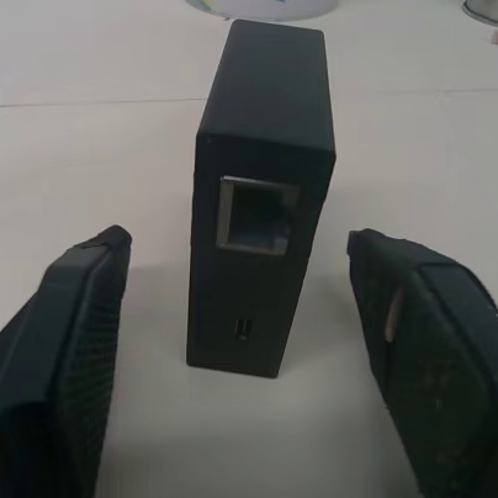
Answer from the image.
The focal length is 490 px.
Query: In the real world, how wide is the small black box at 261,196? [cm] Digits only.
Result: 2.0
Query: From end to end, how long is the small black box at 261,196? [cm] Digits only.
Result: 8.3
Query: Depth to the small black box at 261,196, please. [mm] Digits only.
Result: 78
